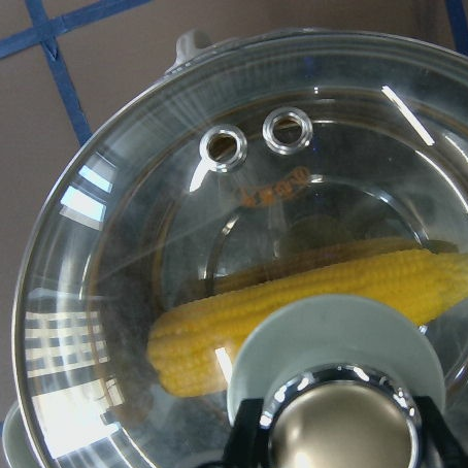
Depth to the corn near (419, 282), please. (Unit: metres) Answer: 0.229
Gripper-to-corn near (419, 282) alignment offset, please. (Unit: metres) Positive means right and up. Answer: (0.045, 0.035)
